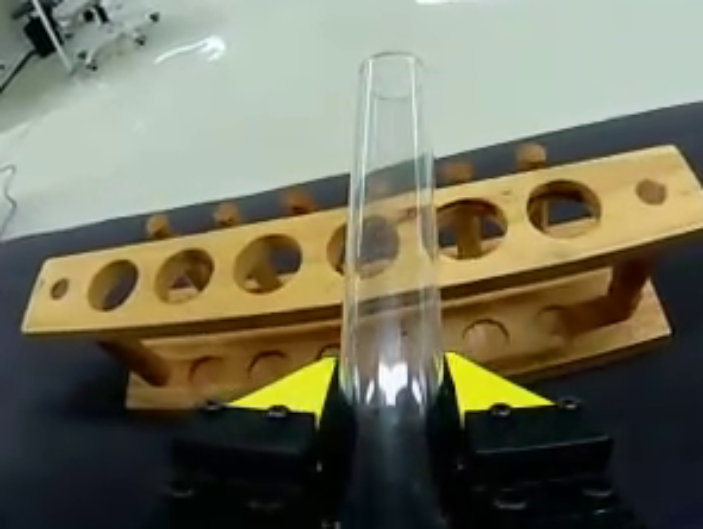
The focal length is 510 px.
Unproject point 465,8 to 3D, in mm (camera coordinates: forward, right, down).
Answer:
(1939, 486, -1104)

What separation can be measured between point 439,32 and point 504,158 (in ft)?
6.054

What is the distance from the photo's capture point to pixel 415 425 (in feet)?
0.351

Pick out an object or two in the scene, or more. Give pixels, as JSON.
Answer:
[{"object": "wooden rack", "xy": [270, 270]}, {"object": "clear glass test tube", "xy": [389, 270]}]

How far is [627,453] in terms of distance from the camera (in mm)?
159

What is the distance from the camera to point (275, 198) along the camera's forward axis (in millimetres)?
288

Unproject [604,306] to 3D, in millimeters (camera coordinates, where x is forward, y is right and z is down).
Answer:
(183, 99, 20)

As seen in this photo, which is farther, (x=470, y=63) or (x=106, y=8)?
(x=106, y=8)

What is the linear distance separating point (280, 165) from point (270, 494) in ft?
5.079

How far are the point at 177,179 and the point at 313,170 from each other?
501 millimetres

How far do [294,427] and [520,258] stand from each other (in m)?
0.075

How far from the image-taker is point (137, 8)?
2884 mm

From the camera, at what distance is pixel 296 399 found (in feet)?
0.345

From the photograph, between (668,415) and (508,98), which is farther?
(508,98)

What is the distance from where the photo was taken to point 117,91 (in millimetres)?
2205

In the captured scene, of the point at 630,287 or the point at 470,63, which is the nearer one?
the point at 630,287

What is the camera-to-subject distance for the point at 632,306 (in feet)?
0.574

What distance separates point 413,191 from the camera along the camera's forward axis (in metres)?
0.133
